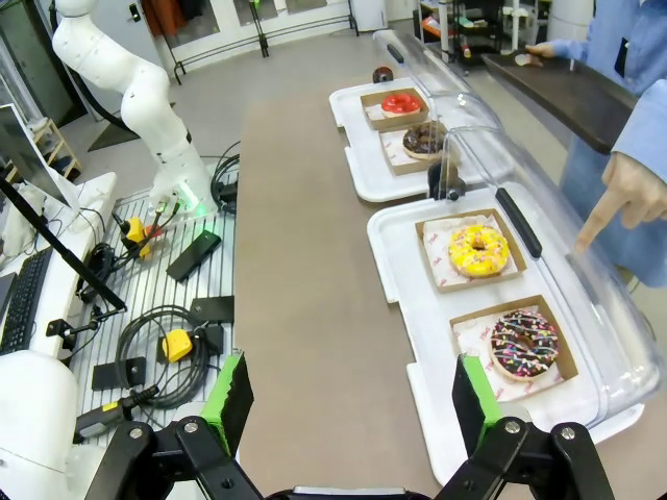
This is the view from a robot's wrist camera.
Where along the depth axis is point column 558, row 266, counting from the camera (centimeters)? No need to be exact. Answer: 31
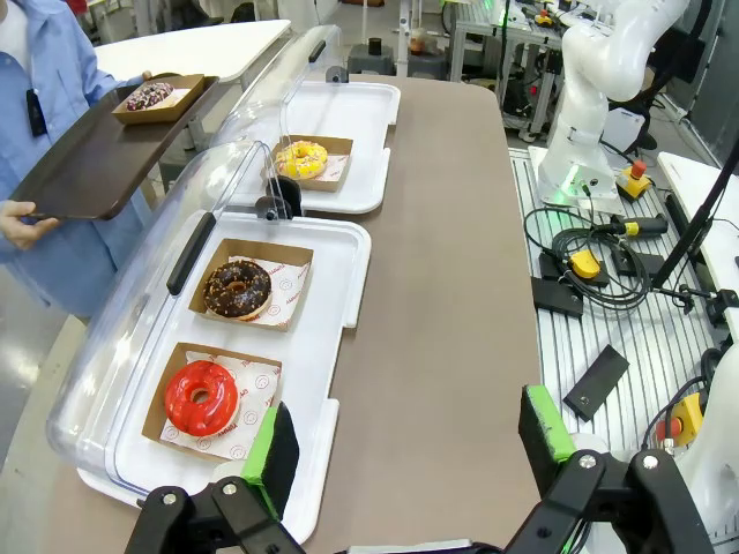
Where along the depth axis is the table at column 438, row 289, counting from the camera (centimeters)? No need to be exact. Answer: 58
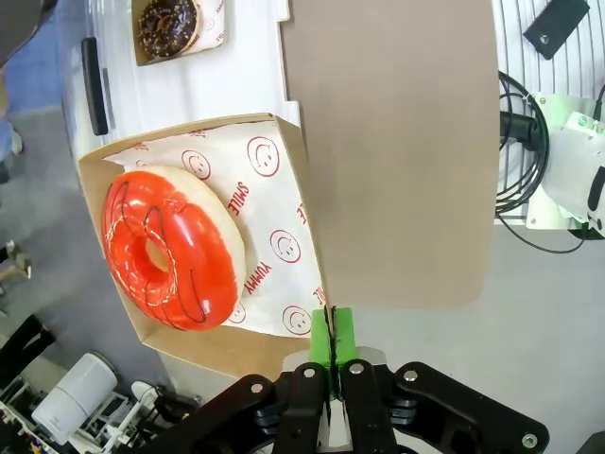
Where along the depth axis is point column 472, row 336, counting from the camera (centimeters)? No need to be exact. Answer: 140
